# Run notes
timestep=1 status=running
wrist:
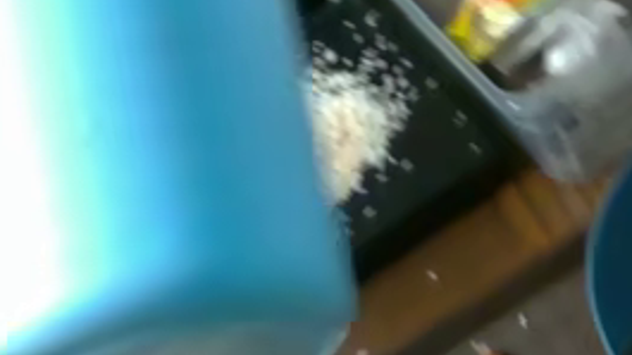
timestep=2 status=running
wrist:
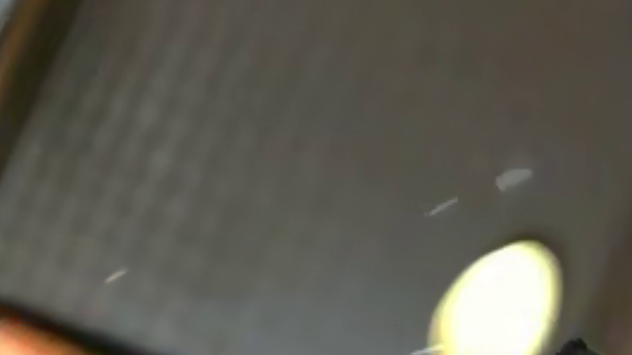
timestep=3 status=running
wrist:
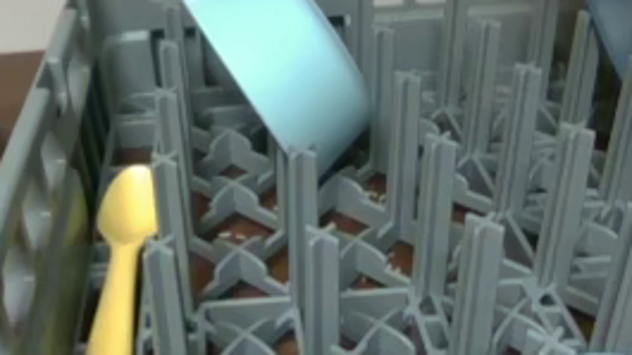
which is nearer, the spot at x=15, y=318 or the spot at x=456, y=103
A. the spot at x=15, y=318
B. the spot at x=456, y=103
A
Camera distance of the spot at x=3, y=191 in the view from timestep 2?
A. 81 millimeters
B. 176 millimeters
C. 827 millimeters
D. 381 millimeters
D
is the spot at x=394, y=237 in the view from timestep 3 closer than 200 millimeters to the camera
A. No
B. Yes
A
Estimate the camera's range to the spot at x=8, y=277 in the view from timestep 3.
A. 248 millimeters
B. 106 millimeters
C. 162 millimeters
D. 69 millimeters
A
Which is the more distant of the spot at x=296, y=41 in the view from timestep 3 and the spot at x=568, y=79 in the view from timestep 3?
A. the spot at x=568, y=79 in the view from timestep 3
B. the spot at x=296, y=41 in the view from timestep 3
A
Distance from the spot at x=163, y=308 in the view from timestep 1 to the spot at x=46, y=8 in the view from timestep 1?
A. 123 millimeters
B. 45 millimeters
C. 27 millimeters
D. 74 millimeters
B
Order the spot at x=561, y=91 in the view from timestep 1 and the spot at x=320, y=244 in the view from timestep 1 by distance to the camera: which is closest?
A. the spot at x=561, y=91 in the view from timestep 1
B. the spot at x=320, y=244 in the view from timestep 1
B
